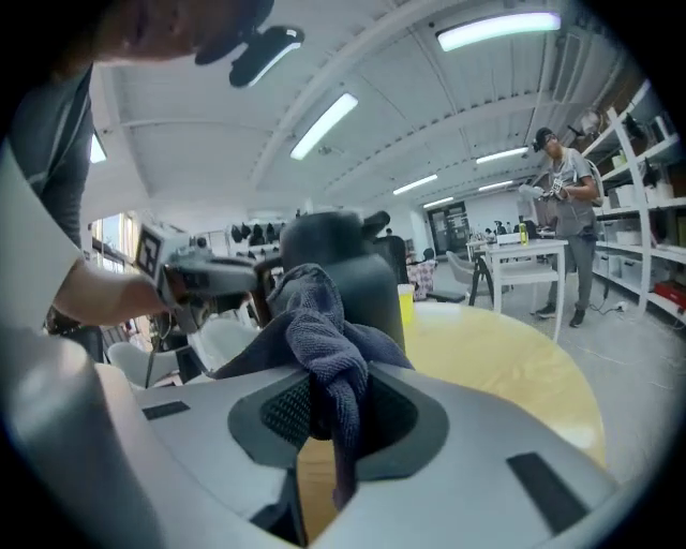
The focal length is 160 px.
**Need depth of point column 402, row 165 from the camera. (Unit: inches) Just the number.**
130.1

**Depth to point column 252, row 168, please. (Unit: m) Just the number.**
2.339

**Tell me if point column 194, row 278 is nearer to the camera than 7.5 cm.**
No.

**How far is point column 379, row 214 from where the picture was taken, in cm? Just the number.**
99.5

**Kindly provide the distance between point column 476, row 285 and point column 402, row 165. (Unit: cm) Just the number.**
358.9

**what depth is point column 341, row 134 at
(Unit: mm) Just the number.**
2083

